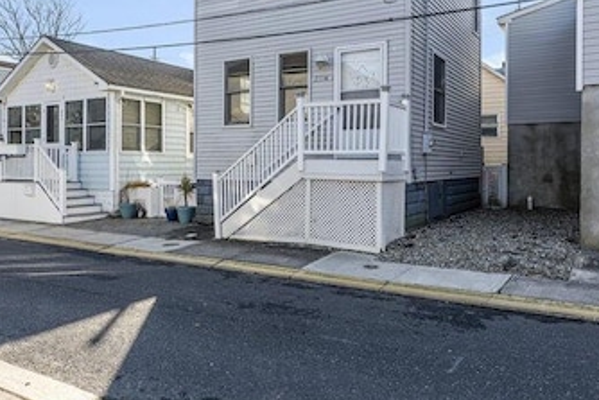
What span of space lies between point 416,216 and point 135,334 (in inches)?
296

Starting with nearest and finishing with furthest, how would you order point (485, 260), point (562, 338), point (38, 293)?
point (562, 338) < point (38, 293) < point (485, 260)

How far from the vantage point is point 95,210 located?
15737mm

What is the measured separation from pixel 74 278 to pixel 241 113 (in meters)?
6.14

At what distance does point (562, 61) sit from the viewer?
50.9ft

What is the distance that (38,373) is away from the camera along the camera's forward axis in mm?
4553

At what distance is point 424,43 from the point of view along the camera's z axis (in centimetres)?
1168

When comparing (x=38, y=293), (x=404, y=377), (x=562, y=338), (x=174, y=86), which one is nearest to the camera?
(x=404, y=377)

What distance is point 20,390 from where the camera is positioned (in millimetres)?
4136

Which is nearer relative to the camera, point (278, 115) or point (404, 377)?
point (404, 377)

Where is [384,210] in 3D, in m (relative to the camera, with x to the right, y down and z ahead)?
(1.57, 0.18, 10.05)

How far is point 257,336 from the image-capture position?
220 inches

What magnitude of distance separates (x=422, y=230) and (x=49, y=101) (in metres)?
12.6

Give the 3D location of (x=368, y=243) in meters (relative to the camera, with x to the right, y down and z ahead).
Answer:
(1.28, 0.77, 10.09)

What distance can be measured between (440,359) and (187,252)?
20.9 feet

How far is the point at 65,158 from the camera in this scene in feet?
52.0

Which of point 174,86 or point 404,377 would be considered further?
point 174,86

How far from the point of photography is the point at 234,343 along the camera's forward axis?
5.37 metres

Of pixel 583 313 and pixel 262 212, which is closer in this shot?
pixel 583 313

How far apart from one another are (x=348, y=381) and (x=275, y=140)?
7.25 m

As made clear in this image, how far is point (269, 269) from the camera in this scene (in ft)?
29.2

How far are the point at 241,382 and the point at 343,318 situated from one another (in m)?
2.05

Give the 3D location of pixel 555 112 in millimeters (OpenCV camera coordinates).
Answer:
(7477, -2584, 15710)
